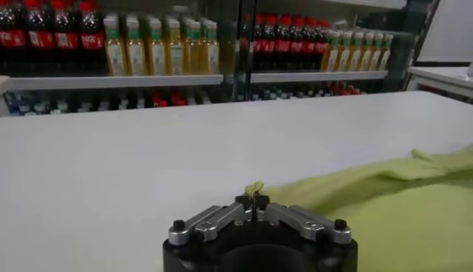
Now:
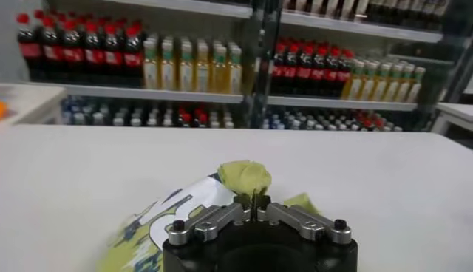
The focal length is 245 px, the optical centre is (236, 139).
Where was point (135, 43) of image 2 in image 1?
[93, 21]
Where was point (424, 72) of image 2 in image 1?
[392, 39]
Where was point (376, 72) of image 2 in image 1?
[351, 41]
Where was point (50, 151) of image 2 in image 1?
[9, 149]
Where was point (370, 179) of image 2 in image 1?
[397, 137]
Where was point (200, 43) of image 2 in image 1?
[169, 19]
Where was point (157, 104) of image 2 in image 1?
[126, 95]
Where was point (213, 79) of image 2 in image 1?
[188, 59]
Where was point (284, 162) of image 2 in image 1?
[306, 130]
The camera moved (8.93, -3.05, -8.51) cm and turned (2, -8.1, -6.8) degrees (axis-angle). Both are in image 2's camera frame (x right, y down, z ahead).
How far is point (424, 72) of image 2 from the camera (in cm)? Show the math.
Match in image 1: (392, 39)
Lens distortion: small
Corrected for the turn = (392, 39) rotated by (-2, 8.1, 6.8) degrees = (455, 61)
Shift in x = 455 − 424 = 31 px
Pixels from centre = 455 − 236 = 219 px
Depth = (focal length × move right − pixels from centre × move ahead) ÷ shift = (245 × 8.93 − 219 × (-8.51)) ÷ 31 = (2187.85 − (-1863.69)) ÷ 31 = 4051.54 ÷ 31 = 130.7 cm
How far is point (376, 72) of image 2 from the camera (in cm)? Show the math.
Match in image 1: (351, 41)
Lens distortion: small
Corrected for the turn = (351, 41) rotated by (-2, 8.1, 6.8) degrees = (406, 60)
Shift in x = 406 − 376 = 30 px
Pixels from centre = 406 − 236 = 170 px
Depth = (focal length × move right − pixels from centre × move ahead) ÷ shift = (245 × 8.93 − 170 × (-8.51)) ÷ 30 = (2187.85 − (-1446.7)) ÷ 30 = 3634.55 ÷ 30 = 121.2 cm
